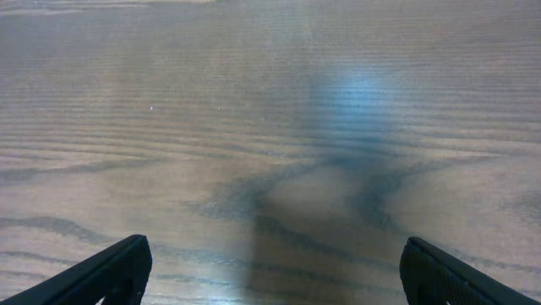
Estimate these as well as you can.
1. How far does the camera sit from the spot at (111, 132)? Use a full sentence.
The depth of the spot at (111, 132) is 24.1 centimeters.
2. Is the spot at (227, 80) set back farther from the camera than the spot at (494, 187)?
yes
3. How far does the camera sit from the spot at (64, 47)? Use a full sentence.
The depth of the spot at (64, 47) is 29.0 centimeters.
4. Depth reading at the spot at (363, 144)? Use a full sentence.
The depth at the spot at (363, 144) is 21.0 centimeters.
